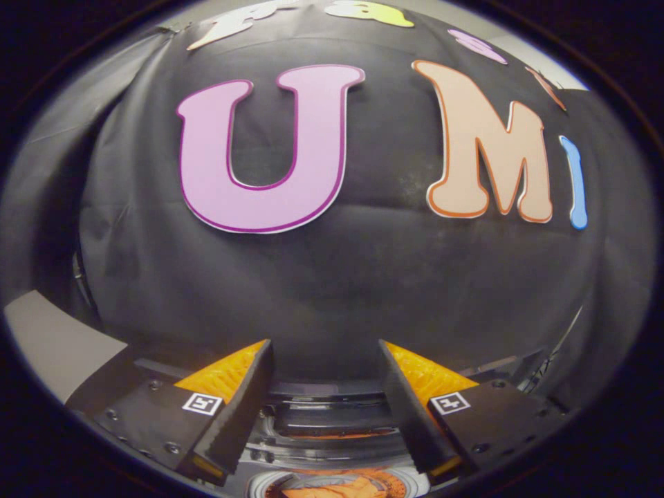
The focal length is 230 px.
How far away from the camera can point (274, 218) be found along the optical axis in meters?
0.299

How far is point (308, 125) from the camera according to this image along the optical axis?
0.251 m

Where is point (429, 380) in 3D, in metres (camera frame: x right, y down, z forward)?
(0.049, 0.074, 0.087)

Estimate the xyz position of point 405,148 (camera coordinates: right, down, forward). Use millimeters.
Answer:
(95, -151, 257)

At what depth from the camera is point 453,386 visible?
77 millimetres

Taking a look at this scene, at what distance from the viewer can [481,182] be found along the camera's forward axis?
256 millimetres

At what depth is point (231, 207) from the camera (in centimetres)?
30.1

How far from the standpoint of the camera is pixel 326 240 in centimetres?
30.4

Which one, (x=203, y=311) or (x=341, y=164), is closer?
(x=341, y=164)

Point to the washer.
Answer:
(333, 433)

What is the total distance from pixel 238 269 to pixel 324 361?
0.768 ft

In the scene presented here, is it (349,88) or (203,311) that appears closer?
(349,88)

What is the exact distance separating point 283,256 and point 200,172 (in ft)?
0.658

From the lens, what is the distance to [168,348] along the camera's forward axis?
38.6cm

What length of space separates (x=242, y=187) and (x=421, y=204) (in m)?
0.246

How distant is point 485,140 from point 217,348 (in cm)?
62.3

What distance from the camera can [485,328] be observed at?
328 millimetres
